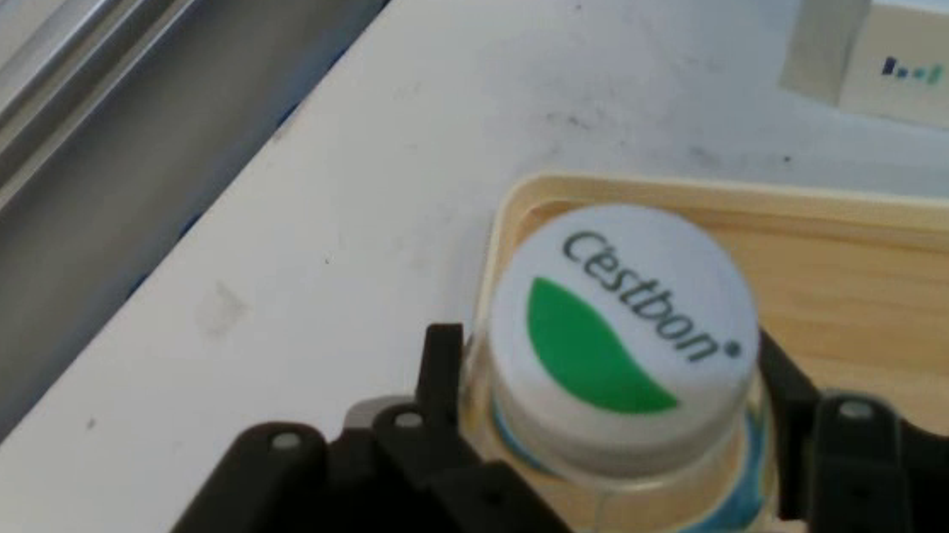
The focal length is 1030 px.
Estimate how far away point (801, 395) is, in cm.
14.9
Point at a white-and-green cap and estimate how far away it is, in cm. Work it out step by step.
Position in the image: (626, 331)
Edges: (624, 205), (624, 475)
Span in pixels = 475 - 205 = 270 px
True span ~ 4.0 cm
Depth = focal length * true span / span in pixels = 1030 * 4.0 / 270 = 15.3 cm
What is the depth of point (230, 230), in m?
0.448
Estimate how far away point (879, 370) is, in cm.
35.3
